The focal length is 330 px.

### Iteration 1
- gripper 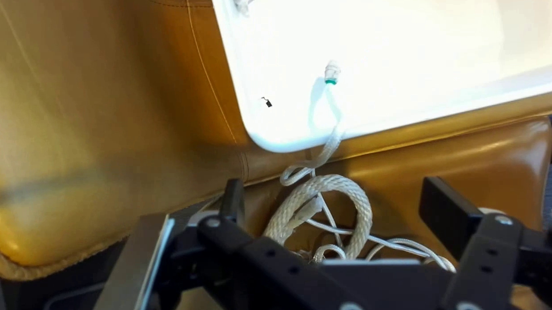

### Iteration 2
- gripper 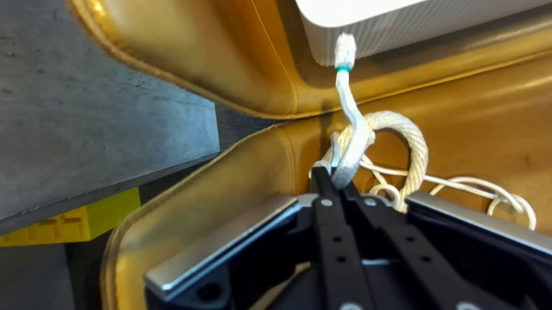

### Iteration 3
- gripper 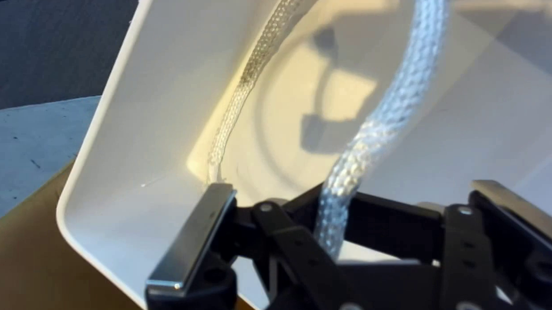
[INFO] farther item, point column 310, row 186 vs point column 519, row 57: point column 310, row 186
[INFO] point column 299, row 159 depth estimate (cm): 32.9
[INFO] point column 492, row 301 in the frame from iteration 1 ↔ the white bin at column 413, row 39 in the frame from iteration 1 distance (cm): 35.3
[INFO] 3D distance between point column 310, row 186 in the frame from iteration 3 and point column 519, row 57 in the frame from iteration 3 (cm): 20.3
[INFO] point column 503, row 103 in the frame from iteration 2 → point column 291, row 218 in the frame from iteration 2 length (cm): 37.4
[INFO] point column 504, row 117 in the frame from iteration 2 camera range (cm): 38.1
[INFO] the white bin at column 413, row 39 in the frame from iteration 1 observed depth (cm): 36.8
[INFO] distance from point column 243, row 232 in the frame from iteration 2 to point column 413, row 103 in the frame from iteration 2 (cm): 34.4
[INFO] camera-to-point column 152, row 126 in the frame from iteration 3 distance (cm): 26.7
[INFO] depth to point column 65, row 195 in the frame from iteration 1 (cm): 13.6
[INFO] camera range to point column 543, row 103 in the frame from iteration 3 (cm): 26.0
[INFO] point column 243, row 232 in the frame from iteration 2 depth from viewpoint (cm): 10.9
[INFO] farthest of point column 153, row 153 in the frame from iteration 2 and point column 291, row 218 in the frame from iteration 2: point column 153, row 153 in the frame from iteration 2
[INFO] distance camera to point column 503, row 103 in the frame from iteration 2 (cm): 37.9
